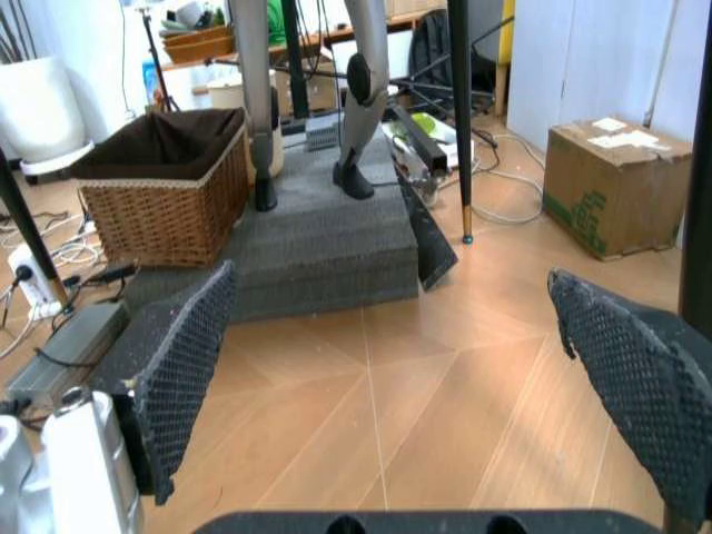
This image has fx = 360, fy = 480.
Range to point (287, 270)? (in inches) 36.1 inches
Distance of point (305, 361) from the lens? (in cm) 83.3 centimeters
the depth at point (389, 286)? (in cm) 94.2 centimeters
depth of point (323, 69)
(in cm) 195.3 centimeters
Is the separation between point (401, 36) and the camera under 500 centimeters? Yes
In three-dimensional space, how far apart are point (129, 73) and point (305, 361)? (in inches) 90.4 inches
